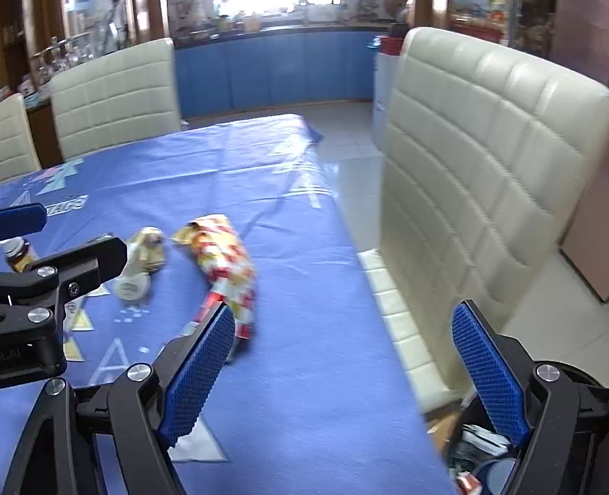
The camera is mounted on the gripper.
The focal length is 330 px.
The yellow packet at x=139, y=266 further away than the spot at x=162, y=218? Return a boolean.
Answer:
false
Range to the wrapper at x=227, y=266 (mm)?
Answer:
244 millimetres
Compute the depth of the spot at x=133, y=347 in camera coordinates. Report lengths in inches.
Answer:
10.0 inches
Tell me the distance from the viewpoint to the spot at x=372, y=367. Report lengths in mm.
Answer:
230 millimetres
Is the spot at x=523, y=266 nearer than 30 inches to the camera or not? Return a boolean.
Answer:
true
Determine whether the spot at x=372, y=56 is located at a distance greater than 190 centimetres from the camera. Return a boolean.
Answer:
true
